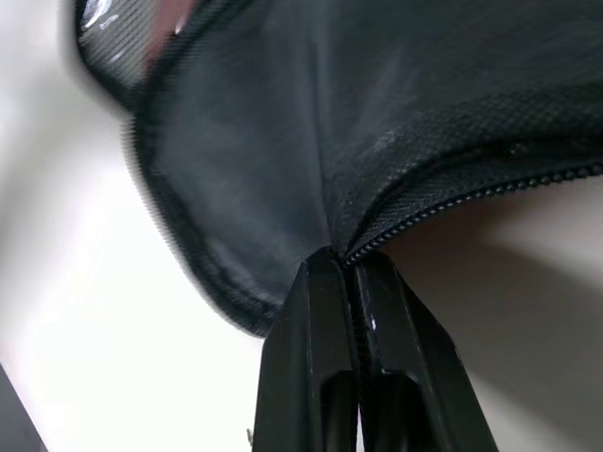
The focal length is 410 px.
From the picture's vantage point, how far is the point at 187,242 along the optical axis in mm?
128

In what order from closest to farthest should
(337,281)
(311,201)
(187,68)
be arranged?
1. (337,281)
2. (311,201)
3. (187,68)

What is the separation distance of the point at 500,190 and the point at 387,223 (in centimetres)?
2.1

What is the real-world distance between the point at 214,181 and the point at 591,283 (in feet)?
0.340

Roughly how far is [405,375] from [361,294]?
1.7cm

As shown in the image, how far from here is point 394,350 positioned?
0.208 ft

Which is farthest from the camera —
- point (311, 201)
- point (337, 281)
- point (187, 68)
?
point (187, 68)

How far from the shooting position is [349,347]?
0.063 metres

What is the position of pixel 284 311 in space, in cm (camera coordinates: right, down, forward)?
(-0.3, 1.5, 7.2)

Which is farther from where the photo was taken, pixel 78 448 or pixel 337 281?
pixel 78 448

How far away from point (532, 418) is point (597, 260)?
37 mm

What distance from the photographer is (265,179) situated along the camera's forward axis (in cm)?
12.0

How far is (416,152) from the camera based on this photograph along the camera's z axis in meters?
0.079

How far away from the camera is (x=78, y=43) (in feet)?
0.650

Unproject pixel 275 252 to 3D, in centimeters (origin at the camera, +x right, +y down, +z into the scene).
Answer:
(-0.7, 0.7, 11.0)

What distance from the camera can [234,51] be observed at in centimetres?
13.7

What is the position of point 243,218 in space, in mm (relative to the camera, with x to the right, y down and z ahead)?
(-17, -2, 120)

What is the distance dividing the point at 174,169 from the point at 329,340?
98mm

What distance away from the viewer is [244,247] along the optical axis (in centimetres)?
11.7

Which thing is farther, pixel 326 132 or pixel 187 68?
pixel 187 68

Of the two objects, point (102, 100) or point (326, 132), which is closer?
point (326, 132)

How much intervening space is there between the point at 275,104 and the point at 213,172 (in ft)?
0.097

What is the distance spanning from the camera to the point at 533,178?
70 mm
